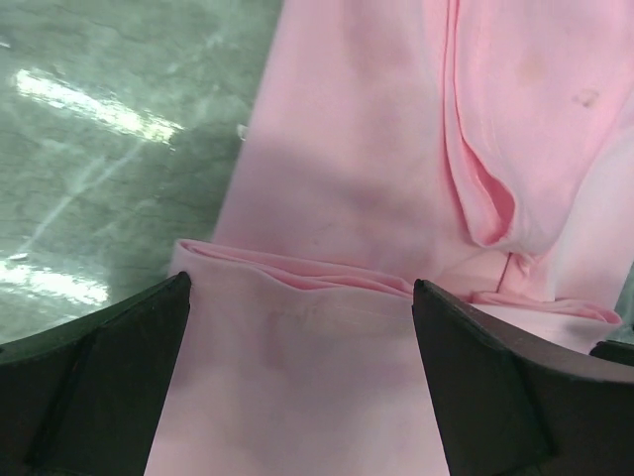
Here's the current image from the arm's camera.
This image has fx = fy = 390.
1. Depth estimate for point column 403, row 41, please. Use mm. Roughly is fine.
172 mm or so.
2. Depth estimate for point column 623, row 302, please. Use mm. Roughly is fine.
249 mm or so.
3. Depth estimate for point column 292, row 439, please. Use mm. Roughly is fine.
189 mm or so.
